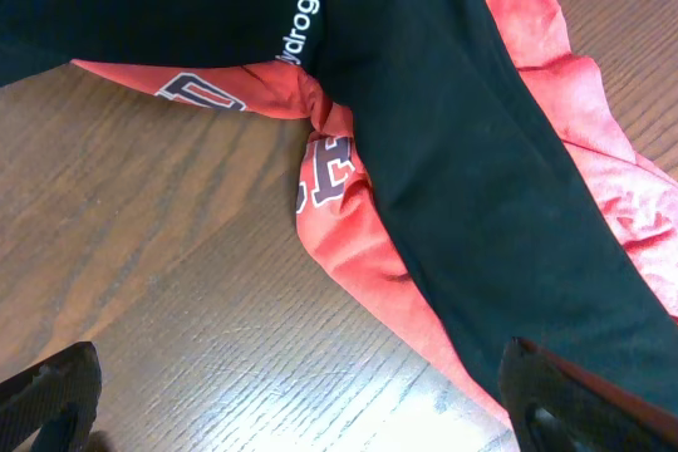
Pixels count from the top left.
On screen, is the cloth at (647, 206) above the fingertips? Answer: Yes.
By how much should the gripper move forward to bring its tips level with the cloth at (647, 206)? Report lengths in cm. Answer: It's 16.1 centimeters.
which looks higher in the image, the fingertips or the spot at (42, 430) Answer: In the image, the fingertips appear higher than the spot at (42, 430).
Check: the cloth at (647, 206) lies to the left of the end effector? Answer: no
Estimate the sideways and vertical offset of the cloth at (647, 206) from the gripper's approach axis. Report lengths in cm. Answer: It's 21.6 centimeters to the right and 2.2 centimeters down in the gripper's frame.
